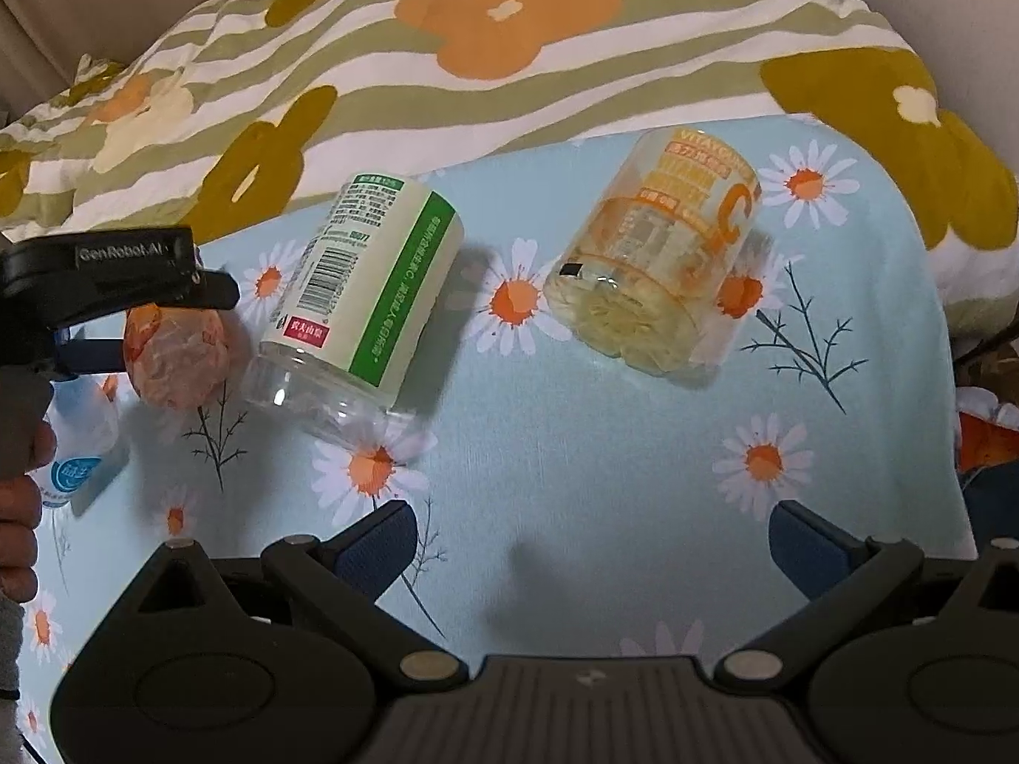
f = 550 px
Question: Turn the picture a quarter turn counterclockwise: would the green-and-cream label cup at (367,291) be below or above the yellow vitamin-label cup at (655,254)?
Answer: Below.

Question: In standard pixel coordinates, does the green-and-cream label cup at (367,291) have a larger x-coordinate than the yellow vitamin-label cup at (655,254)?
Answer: No.

